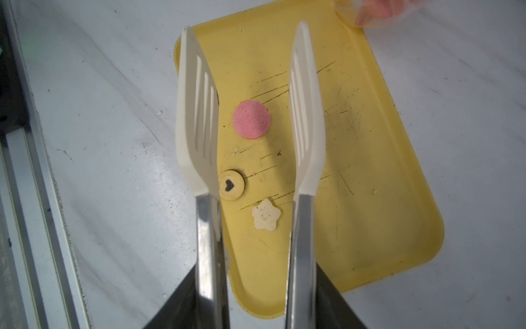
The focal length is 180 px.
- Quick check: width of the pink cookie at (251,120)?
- about 4.2 cm
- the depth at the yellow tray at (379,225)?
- about 19.6 cm
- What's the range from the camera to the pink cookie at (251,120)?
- about 20.9 cm
